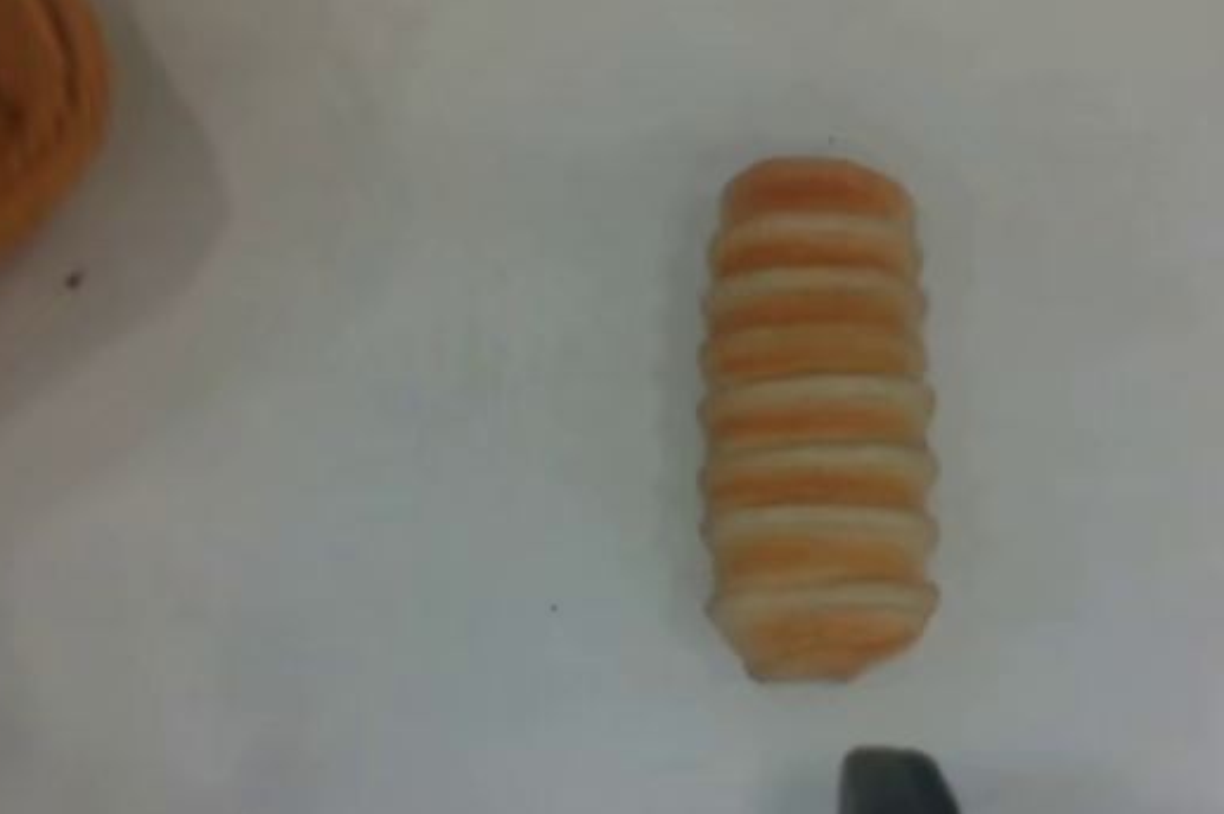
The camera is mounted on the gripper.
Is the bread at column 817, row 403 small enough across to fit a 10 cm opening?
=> Yes.
